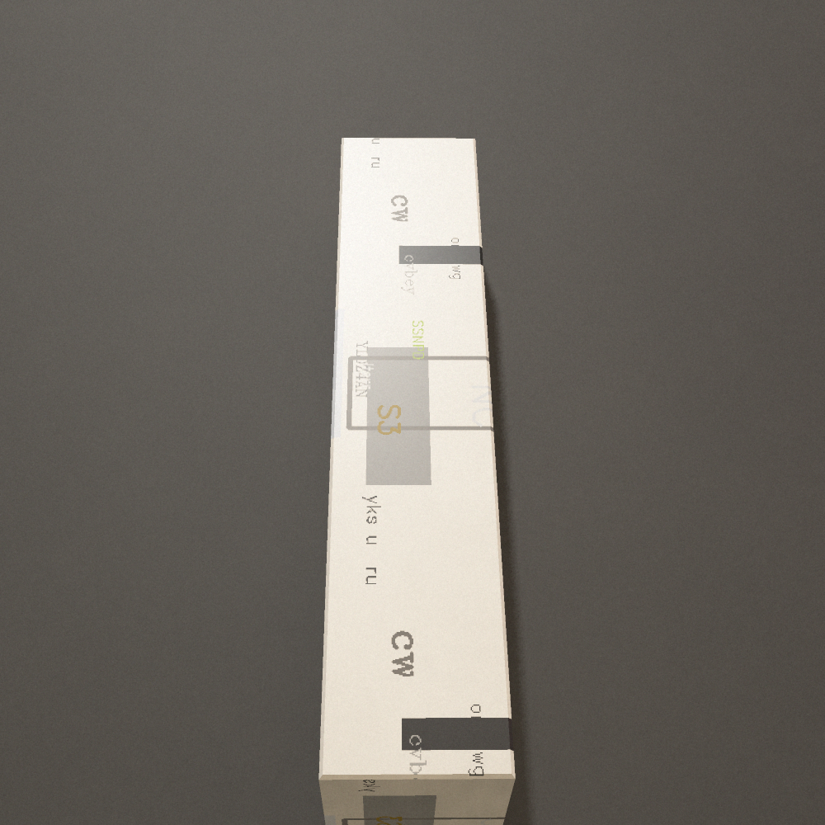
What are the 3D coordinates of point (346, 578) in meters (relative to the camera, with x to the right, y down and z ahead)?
(-0.015, 0.038, 0.268)

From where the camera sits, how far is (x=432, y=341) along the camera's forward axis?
0.309m

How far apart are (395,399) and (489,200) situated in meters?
0.122

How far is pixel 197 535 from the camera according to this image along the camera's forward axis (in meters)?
0.318

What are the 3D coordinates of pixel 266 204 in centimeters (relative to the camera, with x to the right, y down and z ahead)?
(-4.9, -7.0, 39.2)

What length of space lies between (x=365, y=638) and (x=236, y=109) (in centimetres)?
23.1

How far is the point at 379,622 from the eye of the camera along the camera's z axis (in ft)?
0.860

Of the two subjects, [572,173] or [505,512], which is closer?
[505,512]

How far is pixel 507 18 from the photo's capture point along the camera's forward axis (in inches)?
17.82

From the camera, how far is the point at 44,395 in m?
0.345

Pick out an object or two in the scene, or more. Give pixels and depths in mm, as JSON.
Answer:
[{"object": "box", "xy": [412, 502], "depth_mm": 281}]

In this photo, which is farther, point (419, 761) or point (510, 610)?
point (510, 610)

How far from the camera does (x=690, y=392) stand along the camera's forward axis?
349mm

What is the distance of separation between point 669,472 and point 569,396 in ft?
0.123

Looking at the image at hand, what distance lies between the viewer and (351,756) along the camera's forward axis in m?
0.244

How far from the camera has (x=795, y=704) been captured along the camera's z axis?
293 millimetres

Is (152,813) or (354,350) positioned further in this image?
(354,350)

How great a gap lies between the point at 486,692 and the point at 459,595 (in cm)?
2.4
